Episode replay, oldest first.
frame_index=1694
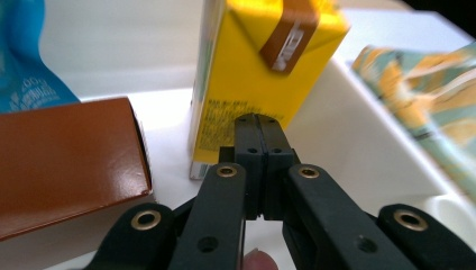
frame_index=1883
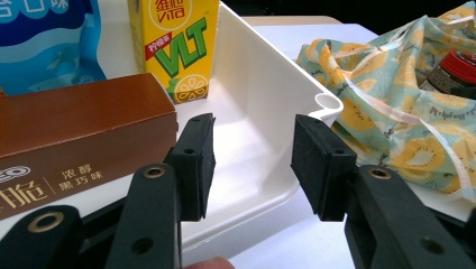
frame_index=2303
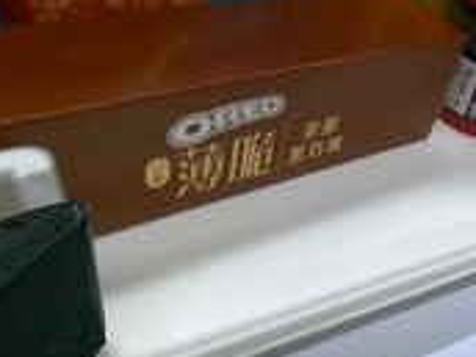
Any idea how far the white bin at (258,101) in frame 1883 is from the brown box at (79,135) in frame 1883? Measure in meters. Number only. 0.147
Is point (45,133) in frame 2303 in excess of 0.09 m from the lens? Yes
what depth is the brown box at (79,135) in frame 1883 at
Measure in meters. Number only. 0.138
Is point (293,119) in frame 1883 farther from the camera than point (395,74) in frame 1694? Yes
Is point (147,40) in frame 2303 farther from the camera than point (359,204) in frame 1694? Yes
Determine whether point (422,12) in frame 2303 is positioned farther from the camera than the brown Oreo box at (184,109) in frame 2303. Yes
